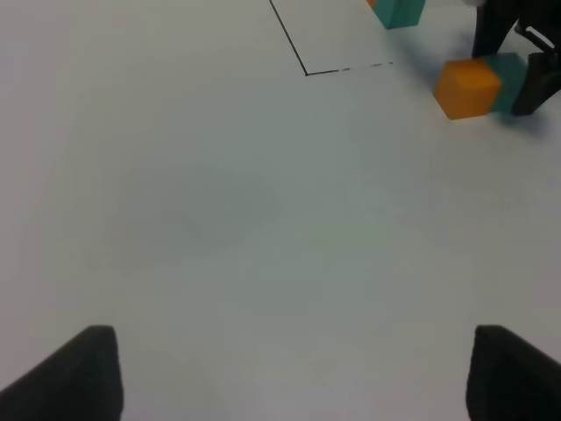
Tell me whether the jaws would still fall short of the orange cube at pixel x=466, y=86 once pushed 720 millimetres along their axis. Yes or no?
no
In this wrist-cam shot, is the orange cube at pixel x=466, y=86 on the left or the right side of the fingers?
right
